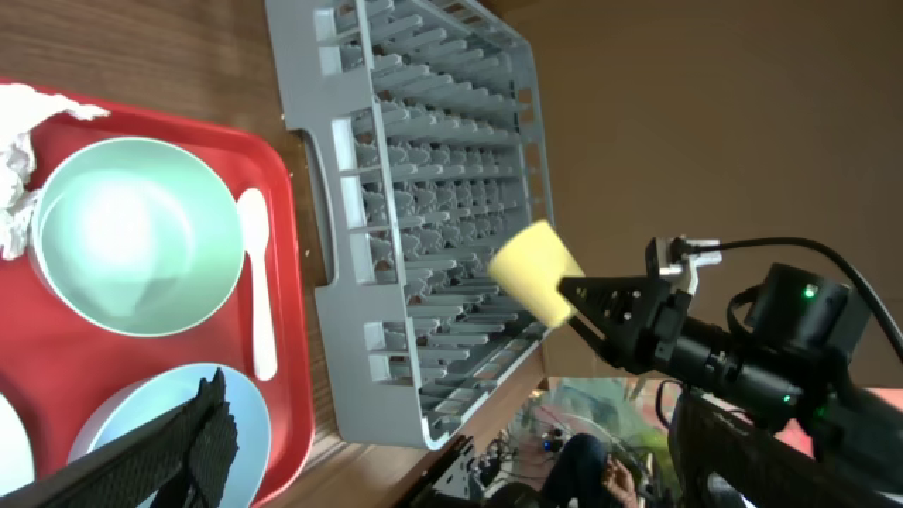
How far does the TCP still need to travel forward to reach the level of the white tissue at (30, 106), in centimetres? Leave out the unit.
17.4
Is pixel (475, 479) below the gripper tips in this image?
yes
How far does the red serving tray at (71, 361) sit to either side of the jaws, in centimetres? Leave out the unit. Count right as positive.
-22.7
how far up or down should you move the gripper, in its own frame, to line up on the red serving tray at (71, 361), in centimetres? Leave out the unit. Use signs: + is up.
-10.4
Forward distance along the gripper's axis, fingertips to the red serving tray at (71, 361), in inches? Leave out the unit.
5.6
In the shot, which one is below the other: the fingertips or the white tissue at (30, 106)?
the fingertips
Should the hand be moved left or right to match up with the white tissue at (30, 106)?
left
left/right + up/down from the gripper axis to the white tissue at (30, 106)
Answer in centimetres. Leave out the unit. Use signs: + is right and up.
(-21.8, 3.8)
